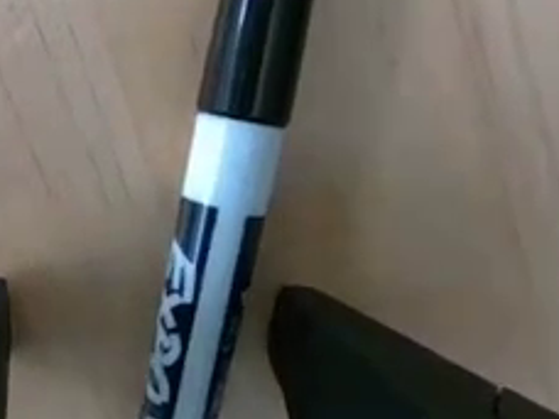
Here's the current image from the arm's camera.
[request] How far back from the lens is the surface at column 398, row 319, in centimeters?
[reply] 10.7 cm.
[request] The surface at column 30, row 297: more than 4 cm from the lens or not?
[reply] Yep.
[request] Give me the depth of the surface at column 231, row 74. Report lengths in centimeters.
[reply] 8.6 cm.
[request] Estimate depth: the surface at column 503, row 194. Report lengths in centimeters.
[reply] 10.7 cm.
